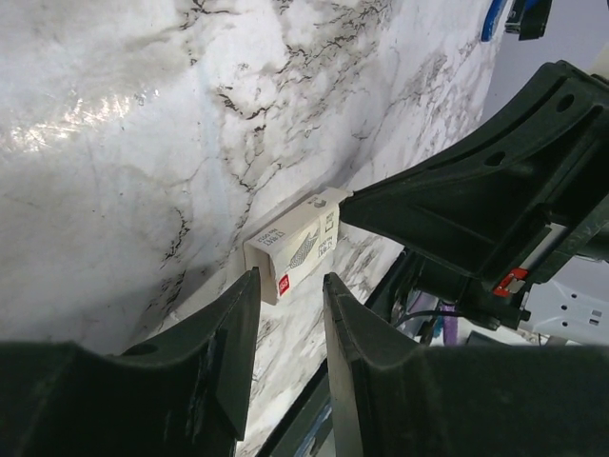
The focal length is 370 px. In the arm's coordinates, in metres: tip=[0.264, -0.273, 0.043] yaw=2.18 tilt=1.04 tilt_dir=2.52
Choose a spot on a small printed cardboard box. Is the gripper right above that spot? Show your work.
Small printed cardboard box: at (288, 249)
Going straight down, the gripper lands at: (235, 256)
Offset right in the picture ≈ 0.017 m
Offset up in the picture ≈ -0.001 m
Picture right, in the arm's axes = (cos(yaw), sin(yaw)) = (cos(2.18), sin(2.18)) = (-0.572, 0.820)
Picture up, in the arm's axes = (-sin(yaw), cos(yaw)) = (-0.820, -0.572)
Move = offset right × picture right + offset up × picture up = 0.017 × (-0.572, 0.820) + (-0.001) × (-0.820, -0.572) = (-0.009, 0.015) m
Target = tip + move = (0.264, -0.273) + (-0.009, 0.015) = (0.255, -0.258) m
Length of the move = √((-0.009)² + 0.015²) = 0.017 m
Lined up (within 0.02 m)? 0.017 < 0.02, so yes
